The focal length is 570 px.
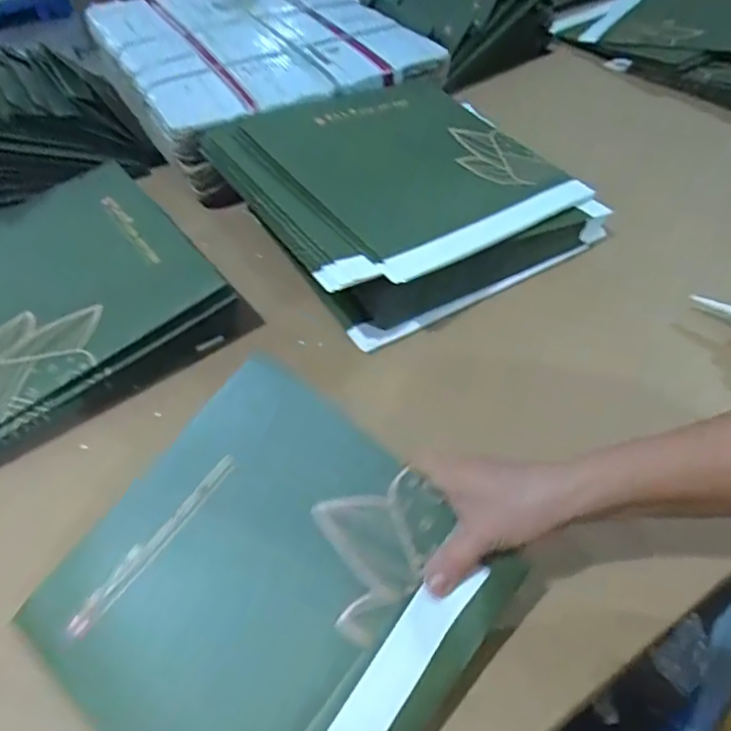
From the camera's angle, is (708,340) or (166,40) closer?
(708,340)

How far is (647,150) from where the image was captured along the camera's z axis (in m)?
1.132

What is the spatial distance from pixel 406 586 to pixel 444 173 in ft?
1.736

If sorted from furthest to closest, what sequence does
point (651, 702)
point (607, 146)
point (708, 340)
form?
1. point (607, 146)
2. point (708, 340)
3. point (651, 702)

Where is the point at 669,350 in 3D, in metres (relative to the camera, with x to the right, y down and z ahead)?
(0.324, -0.016, 0.610)

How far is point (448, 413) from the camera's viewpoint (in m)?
0.676

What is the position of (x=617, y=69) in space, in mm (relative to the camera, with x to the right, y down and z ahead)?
(471, -552, 1066)

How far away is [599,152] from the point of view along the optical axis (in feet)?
3.878

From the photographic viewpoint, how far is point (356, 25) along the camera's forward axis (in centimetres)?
92.0

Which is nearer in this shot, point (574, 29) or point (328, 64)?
point (328, 64)

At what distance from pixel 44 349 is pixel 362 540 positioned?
1.253 feet

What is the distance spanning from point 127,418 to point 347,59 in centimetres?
61.5

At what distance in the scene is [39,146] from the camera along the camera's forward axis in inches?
30.63

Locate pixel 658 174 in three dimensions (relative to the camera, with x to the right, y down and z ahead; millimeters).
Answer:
(619, -404, 1209)

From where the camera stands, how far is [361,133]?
735mm

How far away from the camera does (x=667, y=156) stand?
1.136 m

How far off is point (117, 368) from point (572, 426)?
49.3 centimetres

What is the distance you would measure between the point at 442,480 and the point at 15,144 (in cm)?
73.5

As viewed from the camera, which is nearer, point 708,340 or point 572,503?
point 572,503

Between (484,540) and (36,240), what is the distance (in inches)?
25.34

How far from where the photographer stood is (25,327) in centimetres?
58.6

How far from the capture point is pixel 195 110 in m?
0.739

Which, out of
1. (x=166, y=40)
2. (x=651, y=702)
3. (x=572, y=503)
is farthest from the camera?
(x=166, y=40)
